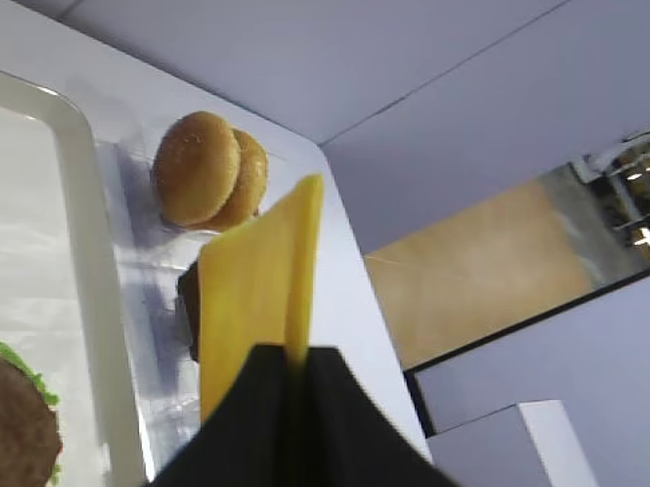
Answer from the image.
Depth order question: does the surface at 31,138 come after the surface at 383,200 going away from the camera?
Nope.
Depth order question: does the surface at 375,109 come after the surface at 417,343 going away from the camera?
Nope.
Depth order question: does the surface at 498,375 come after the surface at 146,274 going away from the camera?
Yep.
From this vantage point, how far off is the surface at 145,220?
Approx. 20.9 inches.
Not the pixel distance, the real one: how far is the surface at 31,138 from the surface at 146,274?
Approx. 5.1 inches.
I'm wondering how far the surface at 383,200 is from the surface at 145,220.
Approx. 24.3 inches.
